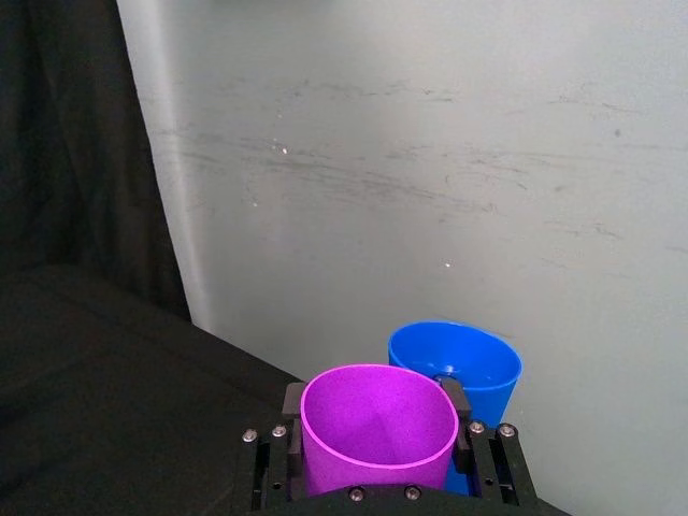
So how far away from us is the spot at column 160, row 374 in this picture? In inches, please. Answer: approx. 18 inches
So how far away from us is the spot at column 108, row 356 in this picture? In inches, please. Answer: approx. 19 inches
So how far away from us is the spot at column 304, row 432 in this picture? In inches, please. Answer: approx. 5 inches
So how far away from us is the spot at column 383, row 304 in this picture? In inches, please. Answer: approx. 29 inches
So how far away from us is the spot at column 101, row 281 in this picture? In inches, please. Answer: approx. 27 inches
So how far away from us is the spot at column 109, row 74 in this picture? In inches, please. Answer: approx. 31 inches
